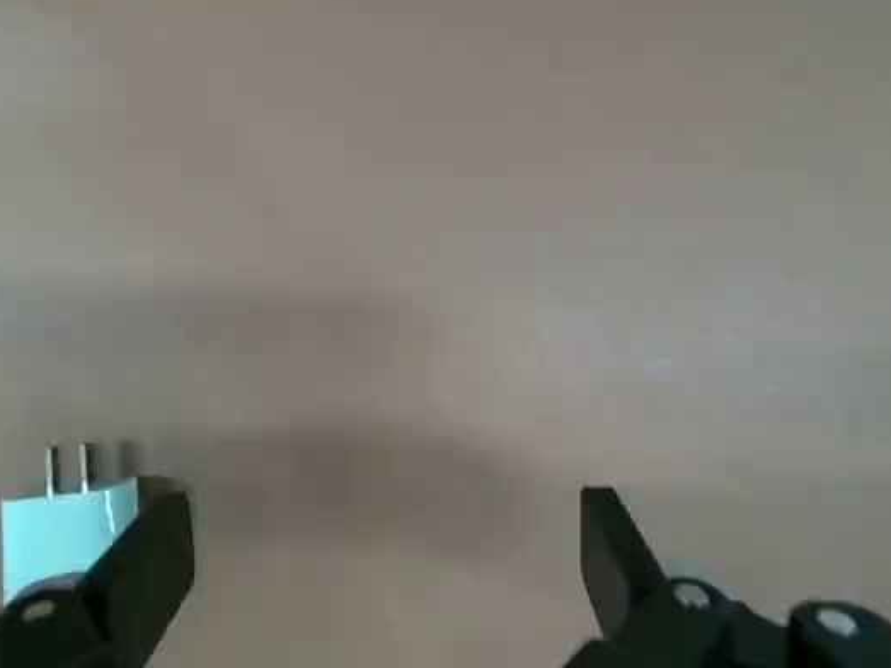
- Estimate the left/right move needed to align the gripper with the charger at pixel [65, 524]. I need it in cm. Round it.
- 12 cm left
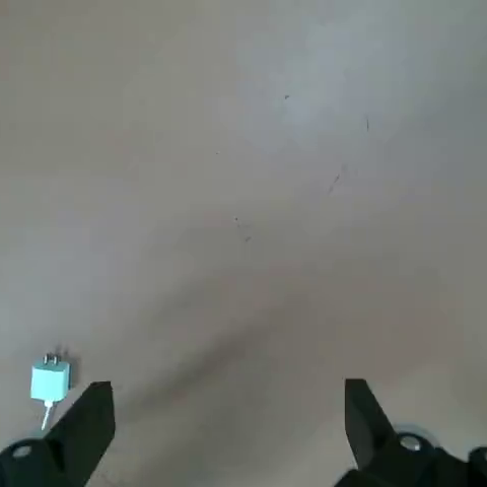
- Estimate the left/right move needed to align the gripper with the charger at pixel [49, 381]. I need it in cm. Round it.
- 26 cm left
